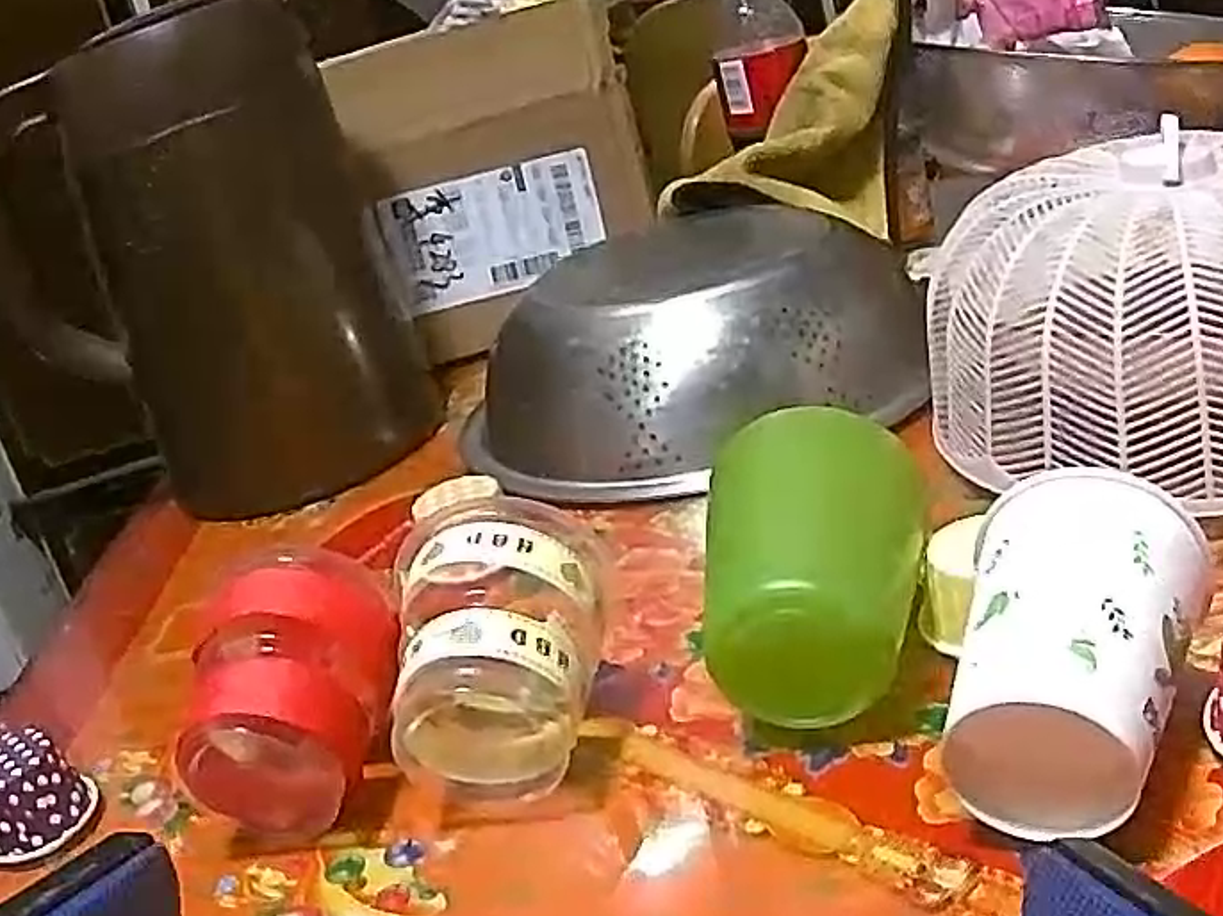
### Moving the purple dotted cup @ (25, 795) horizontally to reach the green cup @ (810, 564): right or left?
right

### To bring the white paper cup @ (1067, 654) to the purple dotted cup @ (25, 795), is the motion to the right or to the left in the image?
left

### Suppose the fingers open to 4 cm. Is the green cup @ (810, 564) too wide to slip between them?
yes

